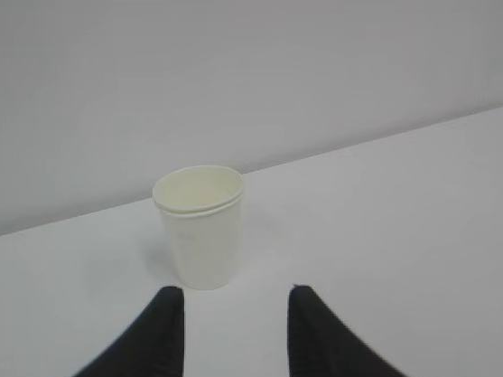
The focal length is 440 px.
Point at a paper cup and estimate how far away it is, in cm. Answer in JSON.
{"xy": [201, 226], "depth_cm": 33.1}
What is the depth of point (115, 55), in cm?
44.6
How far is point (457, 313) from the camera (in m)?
0.327
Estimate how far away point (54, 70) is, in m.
0.431
